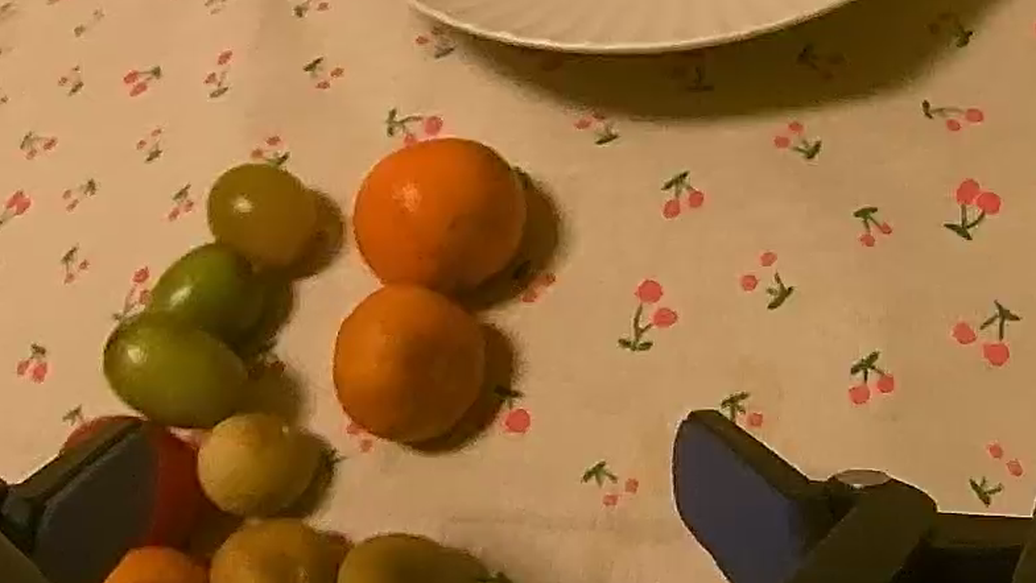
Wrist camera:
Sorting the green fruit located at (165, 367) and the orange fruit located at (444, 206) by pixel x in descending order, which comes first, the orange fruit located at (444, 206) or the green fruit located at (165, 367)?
the orange fruit

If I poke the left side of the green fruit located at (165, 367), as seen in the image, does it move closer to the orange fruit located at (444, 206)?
yes

